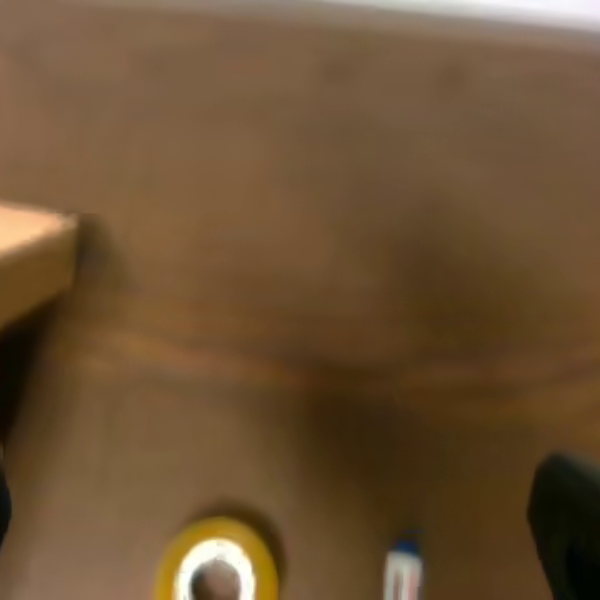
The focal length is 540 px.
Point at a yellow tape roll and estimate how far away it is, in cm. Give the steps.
Position in the image: (215, 539)
Opposite edges: (164, 558), (272, 558)
Size in the image = 272 - 164 = 108 px
Physical size: about 4.8 cm
Distance = focal length * physical size / size in the image = 540 * 4.8 / 108 = 24.0 cm
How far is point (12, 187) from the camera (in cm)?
35.1
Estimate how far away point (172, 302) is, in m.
0.317
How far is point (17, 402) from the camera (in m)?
0.286
